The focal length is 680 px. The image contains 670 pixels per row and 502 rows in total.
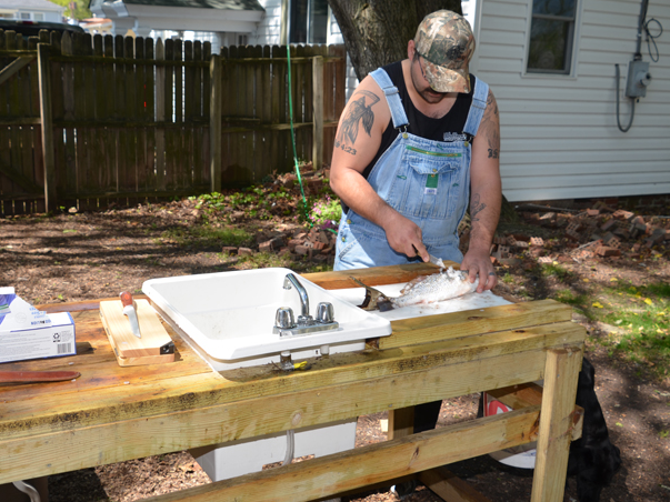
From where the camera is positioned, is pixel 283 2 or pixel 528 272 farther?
pixel 283 2

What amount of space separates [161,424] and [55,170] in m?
8.02

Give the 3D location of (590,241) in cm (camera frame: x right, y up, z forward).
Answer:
(299, 11, 818)

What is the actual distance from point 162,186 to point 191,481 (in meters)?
6.93

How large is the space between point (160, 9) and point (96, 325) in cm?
1281

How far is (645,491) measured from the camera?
3.51m

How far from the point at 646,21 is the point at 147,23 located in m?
9.29

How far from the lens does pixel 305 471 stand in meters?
2.00

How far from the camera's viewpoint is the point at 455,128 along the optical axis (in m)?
3.09

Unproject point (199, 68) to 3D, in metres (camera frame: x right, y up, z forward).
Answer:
(-1.96, 2.64, 9.72)

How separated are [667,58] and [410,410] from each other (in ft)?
31.4

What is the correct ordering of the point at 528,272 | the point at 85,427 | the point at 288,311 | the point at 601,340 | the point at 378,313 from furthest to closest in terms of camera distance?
the point at 528,272
the point at 601,340
the point at 378,313
the point at 288,311
the point at 85,427

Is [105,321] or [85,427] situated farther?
[105,321]

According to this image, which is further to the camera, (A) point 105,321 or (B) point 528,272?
(B) point 528,272

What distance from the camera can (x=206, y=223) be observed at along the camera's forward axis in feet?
29.2

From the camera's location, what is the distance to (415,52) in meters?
2.82

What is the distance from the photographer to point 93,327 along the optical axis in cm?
216

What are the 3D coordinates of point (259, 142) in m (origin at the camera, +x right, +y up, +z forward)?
(-1.18, 1.68, 10.52)

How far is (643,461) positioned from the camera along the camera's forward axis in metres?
3.79

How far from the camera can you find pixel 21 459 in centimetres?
154

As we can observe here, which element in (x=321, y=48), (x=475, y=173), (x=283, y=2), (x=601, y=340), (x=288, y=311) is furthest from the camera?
(x=283, y=2)

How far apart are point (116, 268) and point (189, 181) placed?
11.3 ft

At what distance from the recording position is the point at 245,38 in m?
14.9
